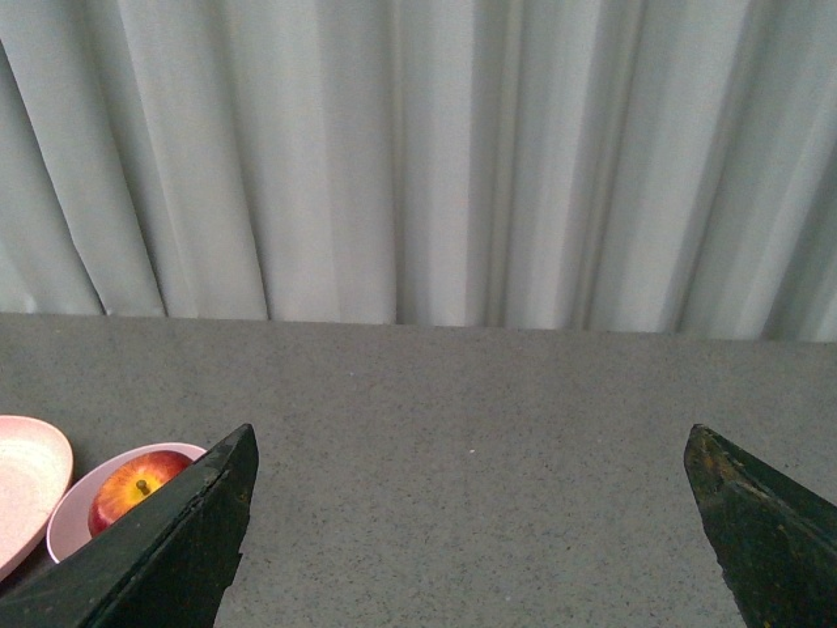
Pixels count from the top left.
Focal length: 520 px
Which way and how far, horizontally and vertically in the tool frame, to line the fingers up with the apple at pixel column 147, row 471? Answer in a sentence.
The sideways and vertical offset from the gripper's axis to the apple at pixel column 147, row 471 is 20.2 centimeters to the left and 20.8 centimeters down.
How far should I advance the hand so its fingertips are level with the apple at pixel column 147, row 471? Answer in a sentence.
Along the gripper's pointing direction, the apple at pixel column 147, row 471 lies ahead of the fingertips by 18.8 centimeters.
